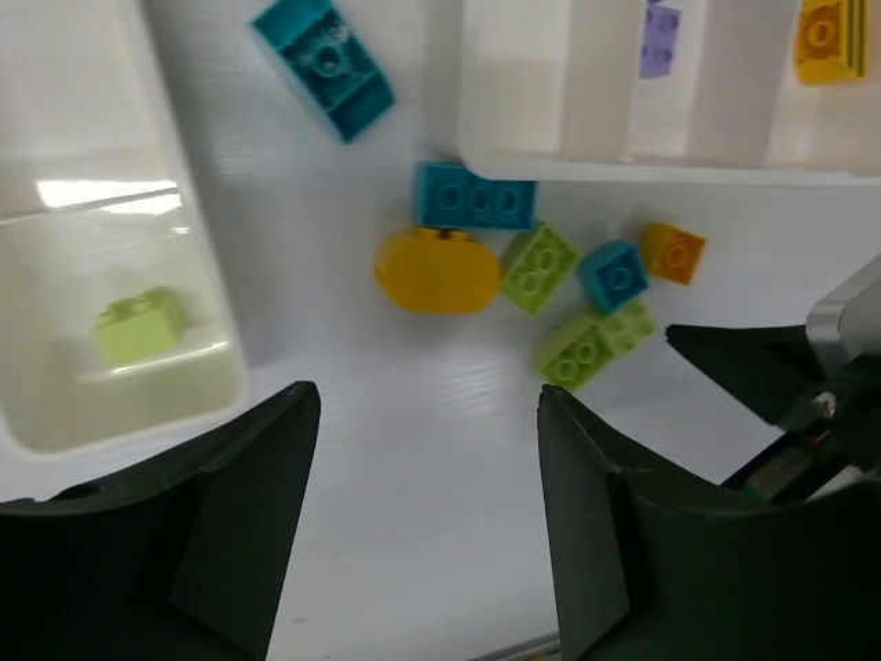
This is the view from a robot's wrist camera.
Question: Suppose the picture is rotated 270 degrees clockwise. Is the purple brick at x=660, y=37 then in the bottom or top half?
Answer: top

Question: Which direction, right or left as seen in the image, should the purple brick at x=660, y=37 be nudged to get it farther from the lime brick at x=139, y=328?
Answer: right

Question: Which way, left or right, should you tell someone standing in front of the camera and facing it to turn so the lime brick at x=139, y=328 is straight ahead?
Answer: right

